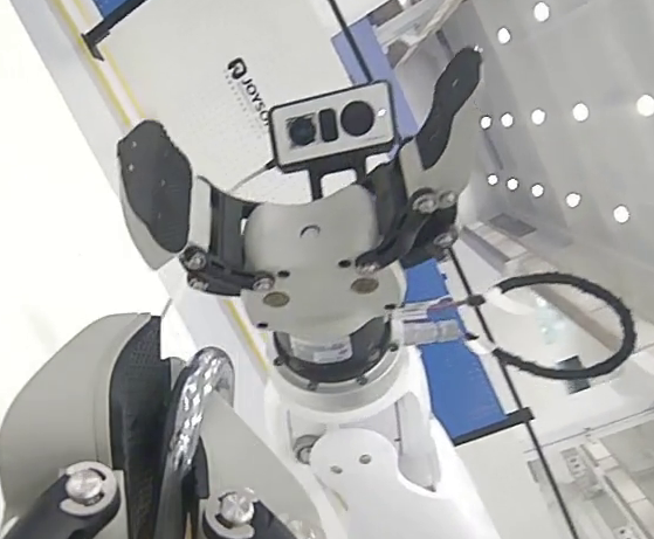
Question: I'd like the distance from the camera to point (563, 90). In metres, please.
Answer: 7.162 metres

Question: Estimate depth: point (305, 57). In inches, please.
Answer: 113.1 inches

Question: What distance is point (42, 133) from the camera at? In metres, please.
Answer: 0.516 metres

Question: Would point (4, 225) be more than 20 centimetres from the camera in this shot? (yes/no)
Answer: yes

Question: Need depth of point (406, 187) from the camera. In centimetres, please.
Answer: 23.7 centimetres

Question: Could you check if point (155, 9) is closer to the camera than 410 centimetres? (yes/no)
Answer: yes

